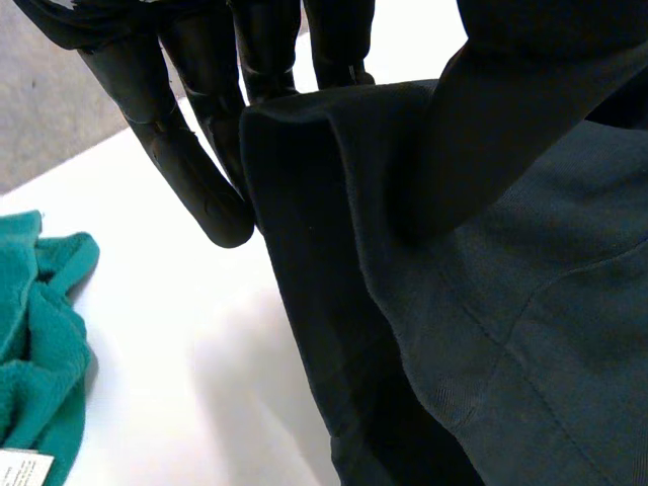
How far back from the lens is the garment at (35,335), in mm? 274 mm.
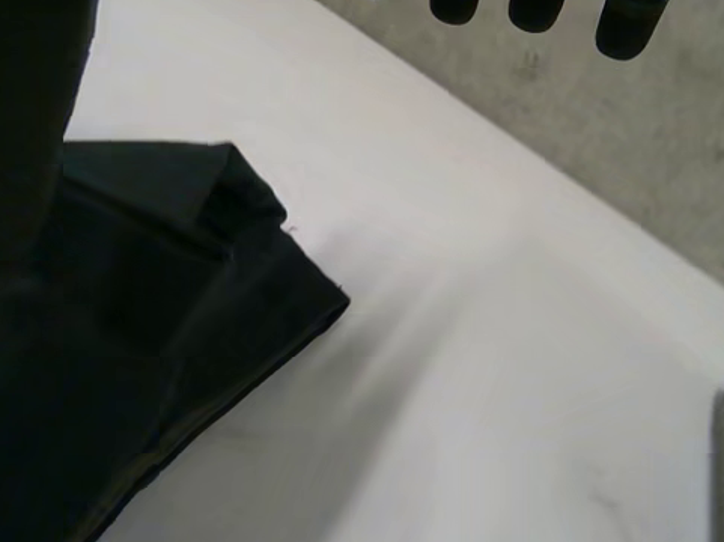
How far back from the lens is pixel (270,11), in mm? 598 mm.
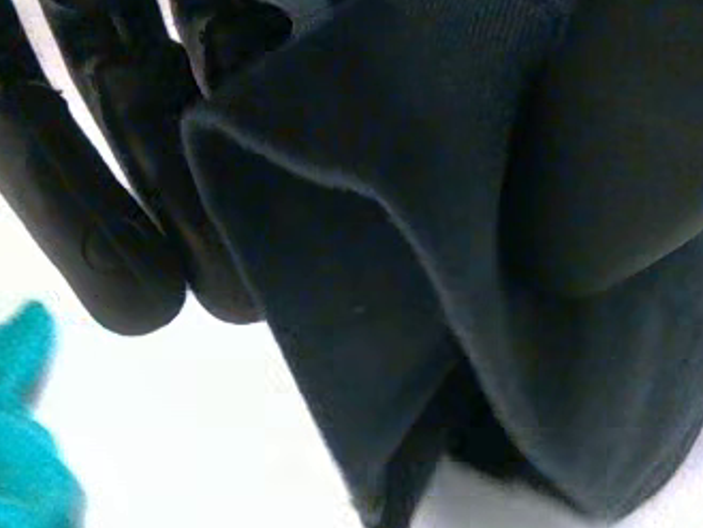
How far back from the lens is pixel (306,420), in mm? 293 mm.
